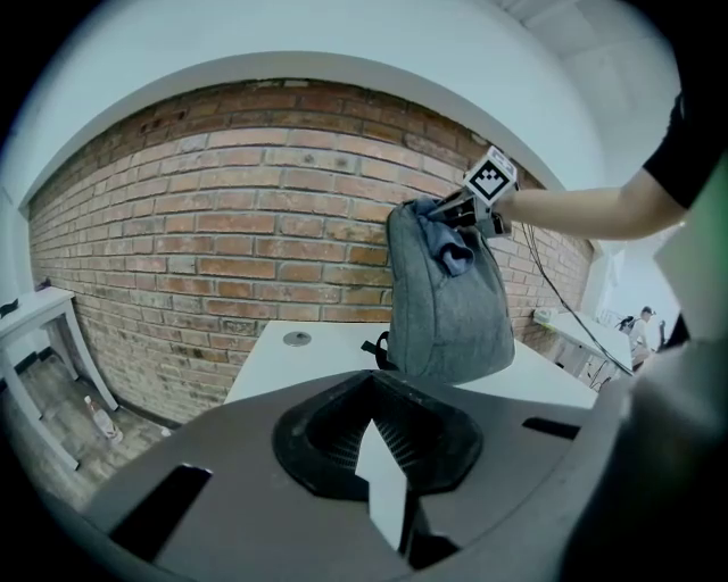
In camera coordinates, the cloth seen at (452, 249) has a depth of 0.306 metres.
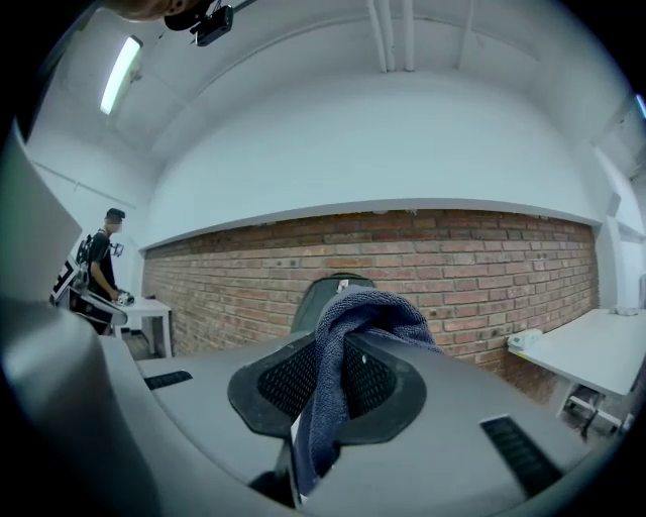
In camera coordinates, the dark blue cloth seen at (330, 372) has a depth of 0.086 metres.
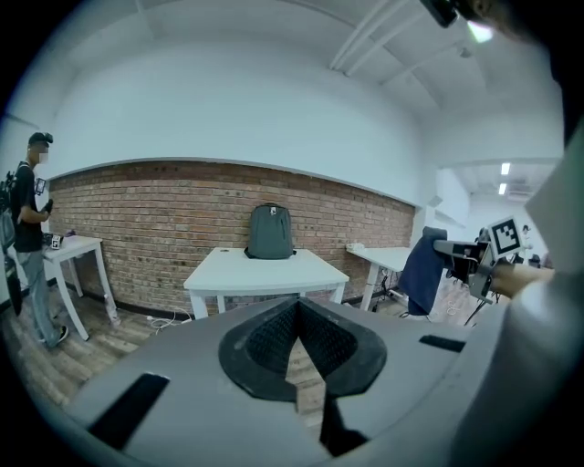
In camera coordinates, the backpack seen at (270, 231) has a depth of 0.903 metres.
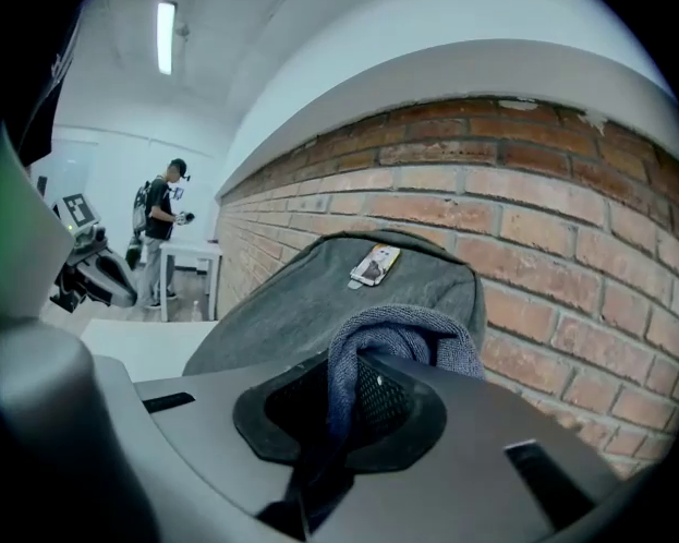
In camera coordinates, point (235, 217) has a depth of 1.233 metres.
